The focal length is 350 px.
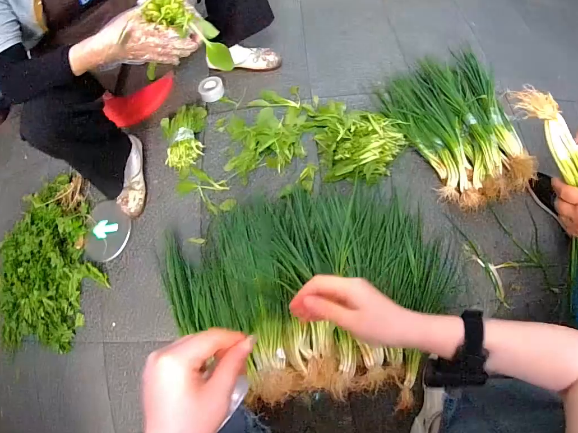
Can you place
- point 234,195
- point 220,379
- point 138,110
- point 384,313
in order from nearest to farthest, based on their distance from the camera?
point 220,379
point 384,313
point 234,195
point 138,110

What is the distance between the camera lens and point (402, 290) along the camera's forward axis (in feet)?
2.308

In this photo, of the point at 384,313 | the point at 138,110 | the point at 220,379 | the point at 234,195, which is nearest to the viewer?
the point at 220,379

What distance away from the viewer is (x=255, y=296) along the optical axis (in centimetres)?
67.0

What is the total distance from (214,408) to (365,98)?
35.05 inches

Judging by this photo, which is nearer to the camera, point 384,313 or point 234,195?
point 384,313

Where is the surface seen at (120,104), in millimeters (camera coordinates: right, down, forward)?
(-526, -346, 931)

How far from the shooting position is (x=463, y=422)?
439 millimetres

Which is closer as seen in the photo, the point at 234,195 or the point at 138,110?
the point at 234,195

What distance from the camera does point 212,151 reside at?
0.915 m

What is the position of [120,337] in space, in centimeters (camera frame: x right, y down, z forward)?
(-44.6, 29.7, 77.9)

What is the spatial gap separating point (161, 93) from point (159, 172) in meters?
0.294

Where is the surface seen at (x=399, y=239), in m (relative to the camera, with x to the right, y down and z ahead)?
(0.248, 0.051, 0.748)

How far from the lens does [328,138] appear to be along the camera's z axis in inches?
32.21

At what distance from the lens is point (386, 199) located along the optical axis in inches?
31.19

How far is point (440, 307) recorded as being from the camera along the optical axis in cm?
69.9

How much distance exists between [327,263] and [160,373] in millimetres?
481

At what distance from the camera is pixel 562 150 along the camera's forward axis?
12.90 inches

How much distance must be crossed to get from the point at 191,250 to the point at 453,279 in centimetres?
62.3

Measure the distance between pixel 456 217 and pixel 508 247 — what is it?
6.41 inches

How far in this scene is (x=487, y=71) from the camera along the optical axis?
0.880 m

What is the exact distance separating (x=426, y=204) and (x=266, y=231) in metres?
0.389
